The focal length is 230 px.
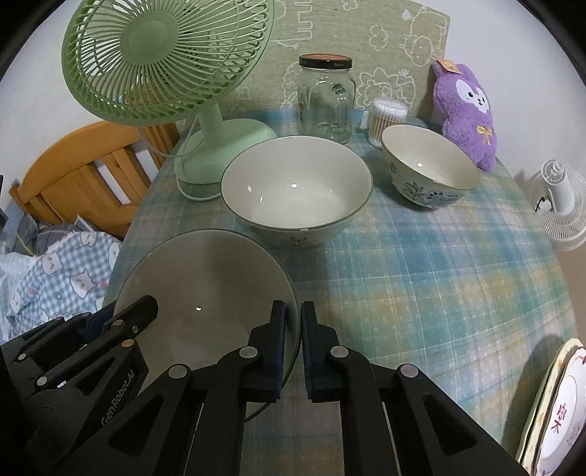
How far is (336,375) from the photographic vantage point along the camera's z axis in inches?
2.76

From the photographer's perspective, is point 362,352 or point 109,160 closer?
point 362,352

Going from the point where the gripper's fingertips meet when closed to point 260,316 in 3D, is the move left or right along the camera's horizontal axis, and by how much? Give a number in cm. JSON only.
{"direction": "left", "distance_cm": 2.2}

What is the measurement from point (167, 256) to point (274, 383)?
122mm

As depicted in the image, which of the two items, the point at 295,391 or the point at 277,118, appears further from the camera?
the point at 277,118

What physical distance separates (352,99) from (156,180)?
321 mm

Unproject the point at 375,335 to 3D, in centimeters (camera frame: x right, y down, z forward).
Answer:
(7.0, 7.1, 17.0)

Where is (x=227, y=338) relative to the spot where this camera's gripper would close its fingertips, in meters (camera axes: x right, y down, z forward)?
(-0.048, 0.028, 0.023)

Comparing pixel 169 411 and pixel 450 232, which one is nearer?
pixel 169 411

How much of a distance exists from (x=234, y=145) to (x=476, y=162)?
0.411m

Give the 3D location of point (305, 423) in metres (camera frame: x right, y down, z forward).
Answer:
(0.010, 0.132, 0.136)

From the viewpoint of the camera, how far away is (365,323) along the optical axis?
0.581 feet

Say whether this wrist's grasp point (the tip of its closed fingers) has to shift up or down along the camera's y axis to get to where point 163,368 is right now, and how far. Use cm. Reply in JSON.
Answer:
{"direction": "down", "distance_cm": 4.8}

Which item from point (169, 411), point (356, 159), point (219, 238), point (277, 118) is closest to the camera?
point (169, 411)

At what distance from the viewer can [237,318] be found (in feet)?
0.510

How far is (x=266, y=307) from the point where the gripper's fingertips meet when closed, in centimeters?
2.1

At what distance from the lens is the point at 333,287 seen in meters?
0.197

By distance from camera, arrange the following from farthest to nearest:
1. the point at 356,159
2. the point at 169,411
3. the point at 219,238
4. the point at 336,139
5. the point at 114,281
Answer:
the point at 336,139 > the point at 114,281 > the point at 356,159 > the point at 219,238 > the point at 169,411

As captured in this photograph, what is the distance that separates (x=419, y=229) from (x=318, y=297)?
142mm

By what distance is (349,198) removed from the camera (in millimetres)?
198

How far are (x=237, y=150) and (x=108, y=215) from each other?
0.606 m

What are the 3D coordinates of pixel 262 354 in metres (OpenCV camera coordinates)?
(-0.011, 0.040, 0.079)

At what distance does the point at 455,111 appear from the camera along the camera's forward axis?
10.05 inches

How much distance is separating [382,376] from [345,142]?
0.328 metres

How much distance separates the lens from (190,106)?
182mm

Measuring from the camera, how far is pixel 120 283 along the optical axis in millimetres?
208

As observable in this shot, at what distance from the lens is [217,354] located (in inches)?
5.76
